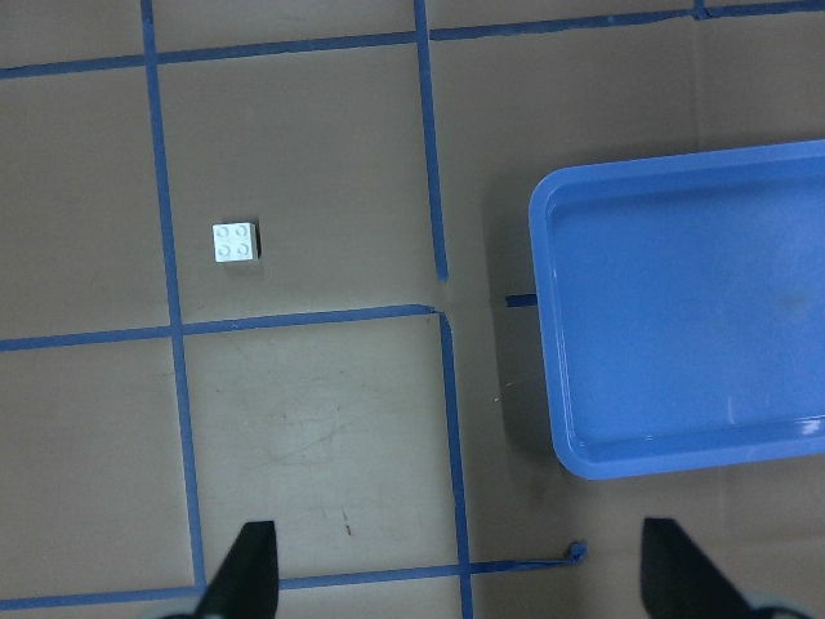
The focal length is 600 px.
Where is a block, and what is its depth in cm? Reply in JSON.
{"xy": [236, 239], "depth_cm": 53.5}
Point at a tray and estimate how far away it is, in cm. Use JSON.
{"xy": [679, 265], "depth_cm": 53.2}
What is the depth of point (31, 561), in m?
0.553
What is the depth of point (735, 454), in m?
0.510
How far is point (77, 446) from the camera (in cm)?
55.1
